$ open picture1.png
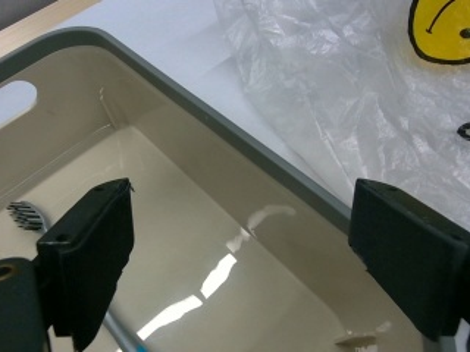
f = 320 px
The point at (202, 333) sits 183 mm from the camera.
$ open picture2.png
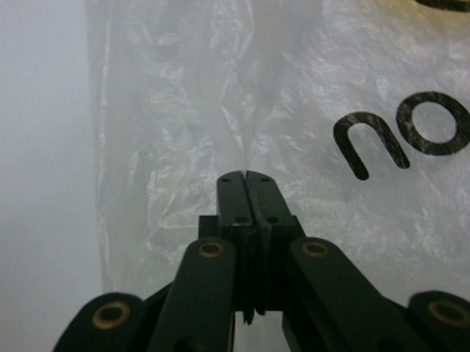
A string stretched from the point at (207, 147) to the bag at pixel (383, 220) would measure 78 mm.
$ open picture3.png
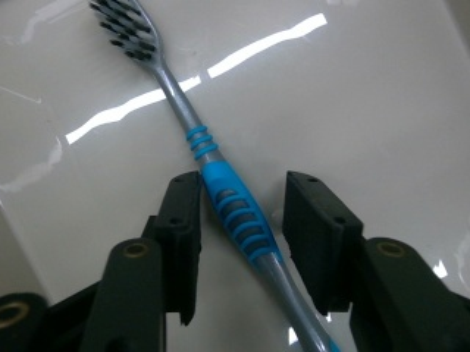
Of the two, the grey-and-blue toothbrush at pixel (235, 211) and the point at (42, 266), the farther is the point at (42, 266).
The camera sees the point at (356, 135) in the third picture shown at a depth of 120 mm.
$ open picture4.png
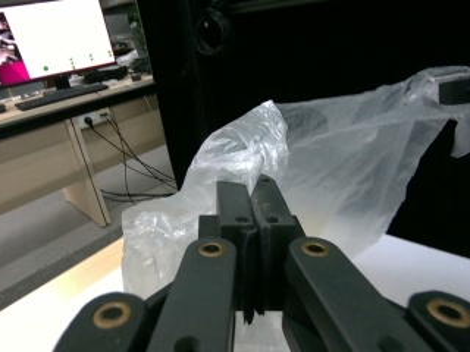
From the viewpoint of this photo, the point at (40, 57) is 1612 mm away.
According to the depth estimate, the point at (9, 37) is 1513 mm from the camera.
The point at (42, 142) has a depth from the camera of 1502 mm.
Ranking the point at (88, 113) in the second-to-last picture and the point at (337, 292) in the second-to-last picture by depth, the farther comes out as the point at (88, 113) in the second-to-last picture.
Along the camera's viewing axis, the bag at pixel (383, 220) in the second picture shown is 122 mm out.
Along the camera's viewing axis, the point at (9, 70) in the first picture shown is 195 mm out.
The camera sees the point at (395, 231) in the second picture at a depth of 119 mm.
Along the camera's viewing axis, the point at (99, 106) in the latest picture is 1211 mm out.
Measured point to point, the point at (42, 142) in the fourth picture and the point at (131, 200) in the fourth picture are 710 mm apart.
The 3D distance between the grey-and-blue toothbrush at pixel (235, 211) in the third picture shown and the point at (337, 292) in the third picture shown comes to 34 mm.
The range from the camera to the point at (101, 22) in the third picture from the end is 171 mm.
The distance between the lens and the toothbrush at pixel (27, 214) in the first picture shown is 211 mm.
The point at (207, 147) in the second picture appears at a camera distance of 145 mm.
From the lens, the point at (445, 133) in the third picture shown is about 122 mm away.
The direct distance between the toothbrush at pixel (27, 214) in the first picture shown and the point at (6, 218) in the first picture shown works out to 35 mm.
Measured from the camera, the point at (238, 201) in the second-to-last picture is 94 mm away.
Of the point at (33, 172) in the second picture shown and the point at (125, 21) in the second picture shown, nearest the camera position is the point at (33, 172) in the second picture shown.
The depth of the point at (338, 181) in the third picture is 120 mm.
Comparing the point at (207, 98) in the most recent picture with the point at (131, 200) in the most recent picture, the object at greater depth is the point at (131, 200) in the most recent picture.
